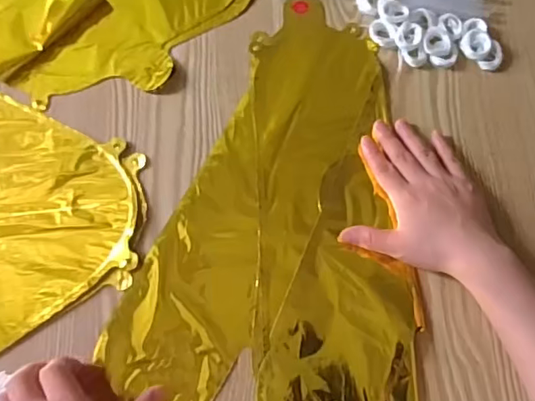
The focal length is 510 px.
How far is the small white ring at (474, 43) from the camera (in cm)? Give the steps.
Edge pixels: (459, 44), (492, 44)
Actual size ~ 3.1 cm
Apparent size = 492 - 459 = 33 px
Distance = focal length * actual size / apparent size = 510 * 3.1 / 33 = 47.9 cm
